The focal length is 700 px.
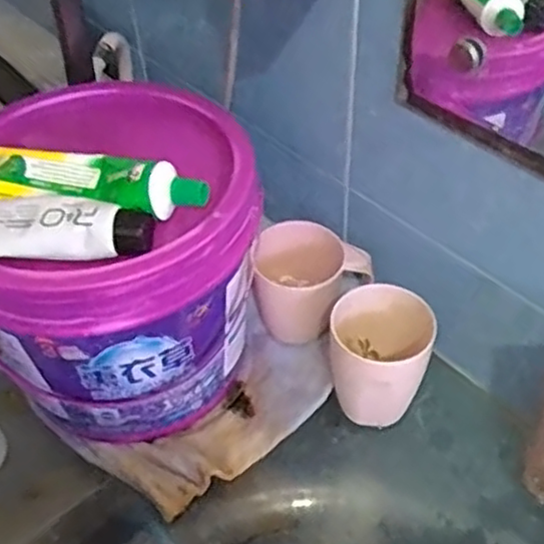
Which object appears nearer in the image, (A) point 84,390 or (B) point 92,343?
(B) point 92,343

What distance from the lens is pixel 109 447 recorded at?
0.568m

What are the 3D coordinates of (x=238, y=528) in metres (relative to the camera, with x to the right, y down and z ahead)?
(-0.026, 0.201, 0.546)

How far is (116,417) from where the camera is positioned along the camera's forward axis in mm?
531

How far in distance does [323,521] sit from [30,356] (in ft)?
0.862

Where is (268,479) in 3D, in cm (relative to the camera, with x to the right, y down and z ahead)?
(-0.2, 16.7, 56.1)

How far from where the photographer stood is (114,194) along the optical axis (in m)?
0.458

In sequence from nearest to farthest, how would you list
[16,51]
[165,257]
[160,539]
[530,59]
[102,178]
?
[165,257], [102,178], [160,539], [530,59], [16,51]

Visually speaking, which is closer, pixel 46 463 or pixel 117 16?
pixel 46 463

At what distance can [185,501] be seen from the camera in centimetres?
53.5

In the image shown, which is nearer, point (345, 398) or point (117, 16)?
point (345, 398)

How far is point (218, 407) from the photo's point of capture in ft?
1.938

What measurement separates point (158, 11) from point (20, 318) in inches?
20.98

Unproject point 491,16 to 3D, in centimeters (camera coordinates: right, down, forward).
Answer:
(19.4, -22.5, 62.2)

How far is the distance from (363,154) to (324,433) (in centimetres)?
23.4

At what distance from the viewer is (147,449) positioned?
56.7 cm

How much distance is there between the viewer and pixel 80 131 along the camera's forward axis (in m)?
0.605

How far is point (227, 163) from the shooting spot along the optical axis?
1.676 feet

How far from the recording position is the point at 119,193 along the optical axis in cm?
45.5

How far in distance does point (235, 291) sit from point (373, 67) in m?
0.196

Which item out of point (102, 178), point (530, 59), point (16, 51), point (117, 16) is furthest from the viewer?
point (16, 51)

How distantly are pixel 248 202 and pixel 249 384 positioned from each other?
7.53 inches

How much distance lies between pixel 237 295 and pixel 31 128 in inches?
8.64
